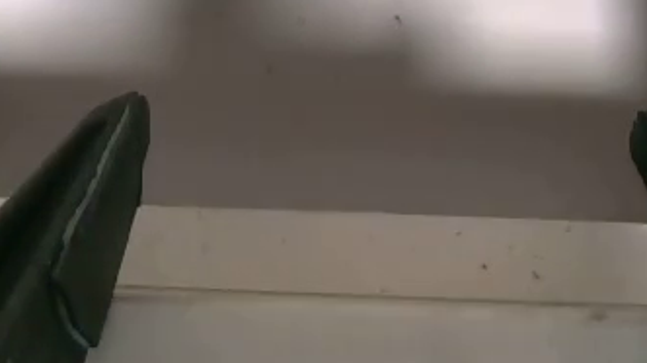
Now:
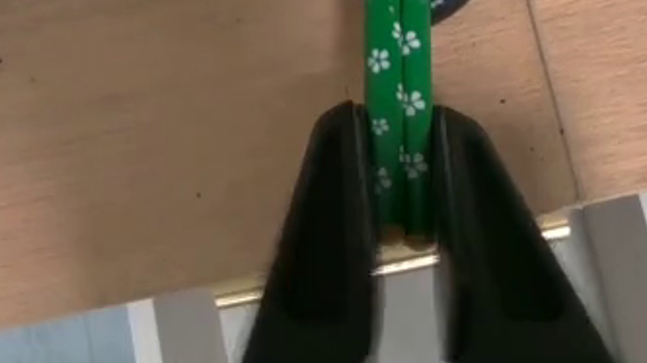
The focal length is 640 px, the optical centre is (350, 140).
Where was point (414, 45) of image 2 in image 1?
out of view
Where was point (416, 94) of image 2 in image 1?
out of view
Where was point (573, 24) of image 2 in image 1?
out of view
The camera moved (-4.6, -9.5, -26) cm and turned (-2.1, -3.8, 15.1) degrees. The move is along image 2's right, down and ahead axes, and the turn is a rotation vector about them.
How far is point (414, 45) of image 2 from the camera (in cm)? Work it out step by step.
Match in image 1: out of view, so can't triangulate
Depth ≈ 12.4 cm
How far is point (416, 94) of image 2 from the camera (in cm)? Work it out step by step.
Match in image 1: out of view, so can't triangulate
Depth ≈ 12.3 cm
